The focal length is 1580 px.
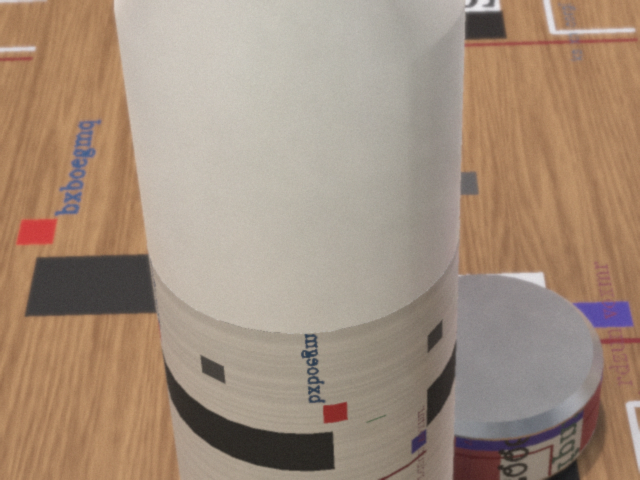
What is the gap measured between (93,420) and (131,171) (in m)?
0.154

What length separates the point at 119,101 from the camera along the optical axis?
76.1 centimetres

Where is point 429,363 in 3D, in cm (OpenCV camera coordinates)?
(3.1, 3.5, 44.1)

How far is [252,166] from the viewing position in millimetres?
376

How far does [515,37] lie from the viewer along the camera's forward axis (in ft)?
2.592

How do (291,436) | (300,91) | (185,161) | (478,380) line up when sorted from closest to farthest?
(300,91)
(185,161)
(291,436)
(478,380)

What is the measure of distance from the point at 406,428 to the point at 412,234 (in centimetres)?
7.1

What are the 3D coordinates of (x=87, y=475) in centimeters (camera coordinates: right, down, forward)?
(-8.6, 8.7, 58.1)

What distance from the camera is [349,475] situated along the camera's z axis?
450 mm

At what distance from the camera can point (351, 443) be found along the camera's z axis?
0.441 meters

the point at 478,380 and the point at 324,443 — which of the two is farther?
the point at 478,380

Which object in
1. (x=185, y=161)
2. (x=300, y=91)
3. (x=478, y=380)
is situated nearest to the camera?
(x=300, y=91)

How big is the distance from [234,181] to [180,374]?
87mm

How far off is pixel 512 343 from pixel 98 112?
0.885 ft

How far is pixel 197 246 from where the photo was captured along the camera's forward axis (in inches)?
15.85

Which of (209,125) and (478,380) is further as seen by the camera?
(478,380)

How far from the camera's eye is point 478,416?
549mm

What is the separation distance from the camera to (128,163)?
0.723m

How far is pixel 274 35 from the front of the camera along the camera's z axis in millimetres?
358

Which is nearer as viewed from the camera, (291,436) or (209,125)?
(209,125)

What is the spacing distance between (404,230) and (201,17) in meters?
0.079

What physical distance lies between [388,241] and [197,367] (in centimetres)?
7.2

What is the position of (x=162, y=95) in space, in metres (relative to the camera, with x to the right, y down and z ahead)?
(-0.038, -0.035, 0.377)
